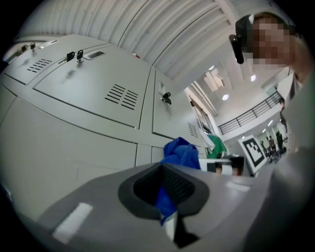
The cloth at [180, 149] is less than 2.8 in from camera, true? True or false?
false
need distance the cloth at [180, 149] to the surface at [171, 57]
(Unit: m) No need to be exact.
about 1.58 m
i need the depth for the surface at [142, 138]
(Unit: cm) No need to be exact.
about 14 cm
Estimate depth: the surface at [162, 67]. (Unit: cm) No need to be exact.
about 120 cm
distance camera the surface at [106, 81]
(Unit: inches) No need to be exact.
about 6 in
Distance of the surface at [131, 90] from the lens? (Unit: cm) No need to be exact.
about 18 cm
